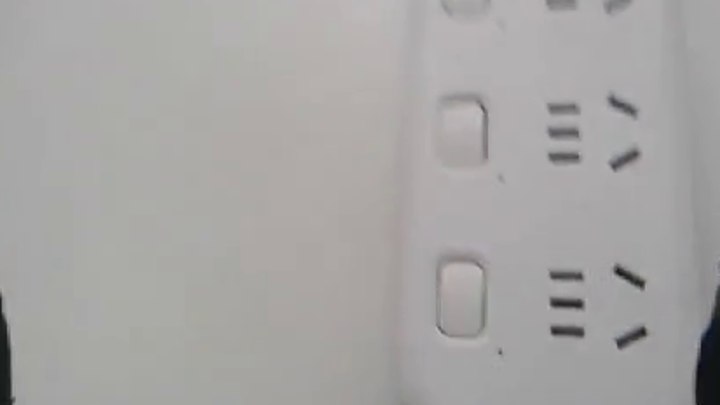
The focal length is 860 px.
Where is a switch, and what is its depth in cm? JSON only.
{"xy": [462, 292], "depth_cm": 20.5}
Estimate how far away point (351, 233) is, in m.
0.25
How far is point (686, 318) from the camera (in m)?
0.19
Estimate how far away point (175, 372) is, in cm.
25.2
